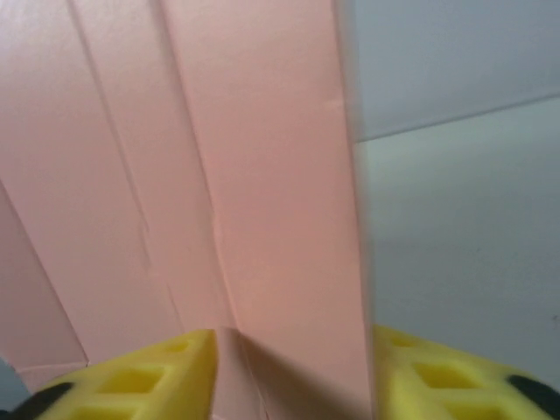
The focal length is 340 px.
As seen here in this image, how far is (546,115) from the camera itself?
416 mm

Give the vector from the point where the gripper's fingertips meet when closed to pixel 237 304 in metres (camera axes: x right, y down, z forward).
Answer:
(-0.013, -0.011, -0.003)

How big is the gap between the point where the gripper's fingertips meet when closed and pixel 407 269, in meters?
0.303

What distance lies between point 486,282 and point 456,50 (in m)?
0.361

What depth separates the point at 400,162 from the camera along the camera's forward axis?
535 mm

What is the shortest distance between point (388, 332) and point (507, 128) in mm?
468

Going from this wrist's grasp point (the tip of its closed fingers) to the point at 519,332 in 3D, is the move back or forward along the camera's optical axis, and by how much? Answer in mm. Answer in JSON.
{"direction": "forward", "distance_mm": 161}

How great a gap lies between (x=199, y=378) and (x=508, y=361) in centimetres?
26.1

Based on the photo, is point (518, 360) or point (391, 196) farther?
point (391, 196)

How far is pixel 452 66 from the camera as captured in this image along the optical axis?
1.681ft

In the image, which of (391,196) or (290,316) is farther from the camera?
(391,196)

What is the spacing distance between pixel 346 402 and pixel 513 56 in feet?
1.762

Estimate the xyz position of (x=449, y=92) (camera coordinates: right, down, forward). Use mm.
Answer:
(268, -188, 543)

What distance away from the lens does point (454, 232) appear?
1.195 ft

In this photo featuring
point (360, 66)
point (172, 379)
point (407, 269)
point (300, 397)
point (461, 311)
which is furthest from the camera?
point (360, 66)

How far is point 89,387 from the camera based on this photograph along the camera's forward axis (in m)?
0.063

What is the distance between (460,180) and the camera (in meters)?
0.419

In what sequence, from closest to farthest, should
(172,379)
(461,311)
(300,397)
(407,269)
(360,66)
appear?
(172,379) < (300,397) < (461,311) < (407,269) < (360,66)

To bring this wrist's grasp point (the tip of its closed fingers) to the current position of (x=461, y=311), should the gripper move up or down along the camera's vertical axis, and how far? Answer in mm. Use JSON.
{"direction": "down", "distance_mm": 53}

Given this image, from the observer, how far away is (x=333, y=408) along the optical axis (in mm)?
88

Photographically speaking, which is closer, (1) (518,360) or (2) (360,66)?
(1) (518,360)

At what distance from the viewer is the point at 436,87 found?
0.552 meters

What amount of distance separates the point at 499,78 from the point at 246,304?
552 millimetres

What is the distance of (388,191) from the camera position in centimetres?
49.4

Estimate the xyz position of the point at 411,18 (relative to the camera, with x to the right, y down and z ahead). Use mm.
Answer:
(192, -282, 500)

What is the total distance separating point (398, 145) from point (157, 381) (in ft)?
1.891

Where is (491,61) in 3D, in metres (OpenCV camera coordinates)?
(0.295, -0.208, 0.475)
